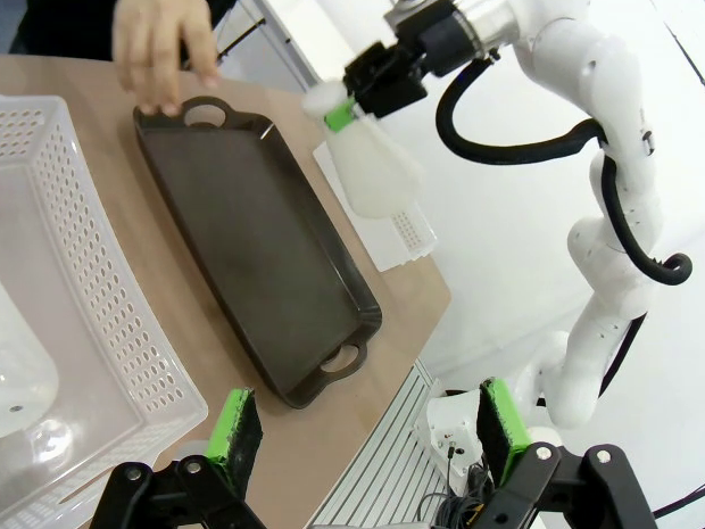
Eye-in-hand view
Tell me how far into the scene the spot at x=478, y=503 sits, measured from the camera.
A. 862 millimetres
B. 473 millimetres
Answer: A
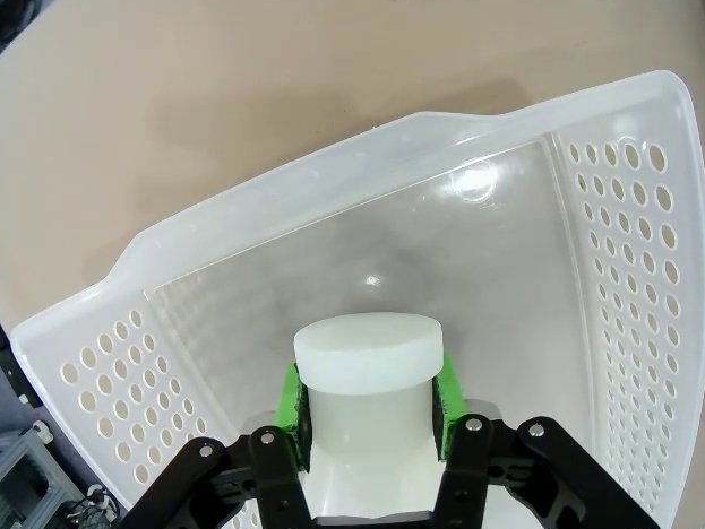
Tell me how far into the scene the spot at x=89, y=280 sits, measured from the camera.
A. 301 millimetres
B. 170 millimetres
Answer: B
